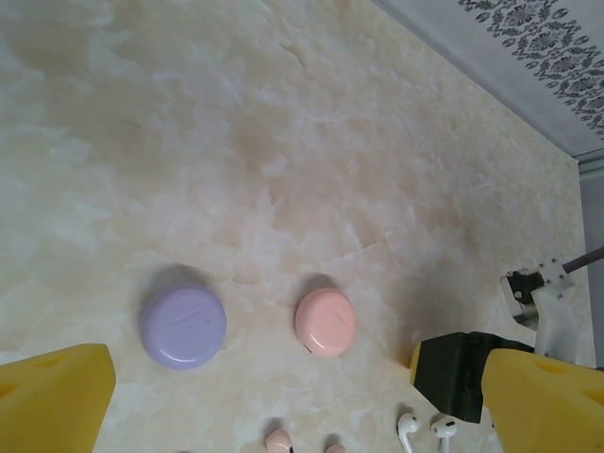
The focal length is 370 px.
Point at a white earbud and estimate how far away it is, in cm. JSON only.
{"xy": [408, 425], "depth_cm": 30.6}
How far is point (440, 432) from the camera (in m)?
0.329
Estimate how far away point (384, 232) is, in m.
0.341
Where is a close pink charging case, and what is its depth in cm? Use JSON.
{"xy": [326, 321], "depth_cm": 26.4}
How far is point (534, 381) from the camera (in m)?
0.075
